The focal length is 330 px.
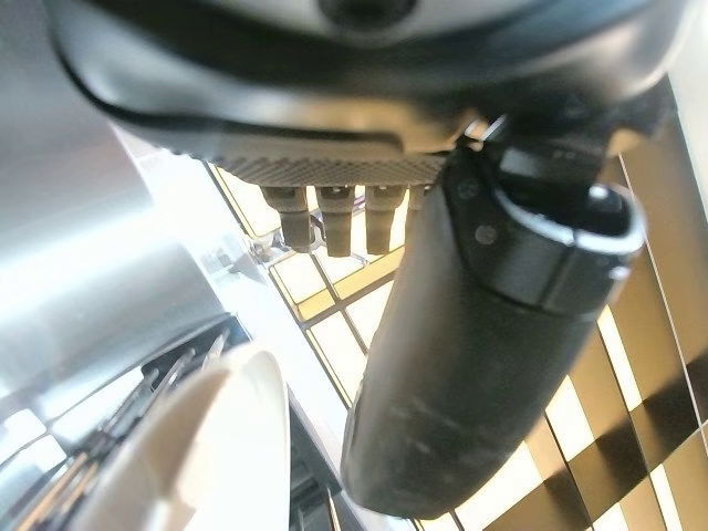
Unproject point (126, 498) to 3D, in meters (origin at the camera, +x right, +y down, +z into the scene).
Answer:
(-0.058, 0.053, 0.081)

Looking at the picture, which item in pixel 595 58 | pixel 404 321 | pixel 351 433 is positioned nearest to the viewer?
pixel 595 58

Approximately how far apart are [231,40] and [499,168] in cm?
4.0

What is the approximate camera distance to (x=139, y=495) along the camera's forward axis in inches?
3.25

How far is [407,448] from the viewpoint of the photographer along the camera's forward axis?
0.248ft

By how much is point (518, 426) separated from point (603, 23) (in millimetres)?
64

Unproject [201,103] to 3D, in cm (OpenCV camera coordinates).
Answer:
(-2.7, -2.8, 5.4)

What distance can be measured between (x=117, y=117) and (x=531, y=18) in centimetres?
6.9

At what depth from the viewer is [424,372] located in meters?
0.06

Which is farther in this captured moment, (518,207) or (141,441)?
(141,441)

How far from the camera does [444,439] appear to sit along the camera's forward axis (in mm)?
70

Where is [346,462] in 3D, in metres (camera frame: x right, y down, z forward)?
(-0.007, 0.055, 0.102)

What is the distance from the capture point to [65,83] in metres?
0.28

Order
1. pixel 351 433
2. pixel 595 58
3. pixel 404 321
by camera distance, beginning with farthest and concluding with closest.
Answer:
pixel 351 433
pixel 404 321
pixel 595 58

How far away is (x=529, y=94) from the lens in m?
0.05

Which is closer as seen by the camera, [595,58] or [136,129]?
[595,58]

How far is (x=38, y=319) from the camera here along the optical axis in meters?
0.29

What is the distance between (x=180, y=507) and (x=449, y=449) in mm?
80

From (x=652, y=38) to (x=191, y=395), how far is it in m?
0.10

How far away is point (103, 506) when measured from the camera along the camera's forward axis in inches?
3.04

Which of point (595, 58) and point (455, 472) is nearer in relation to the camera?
point (595, 58)

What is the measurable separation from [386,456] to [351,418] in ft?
0.05

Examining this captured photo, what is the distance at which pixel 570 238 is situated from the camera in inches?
1.86
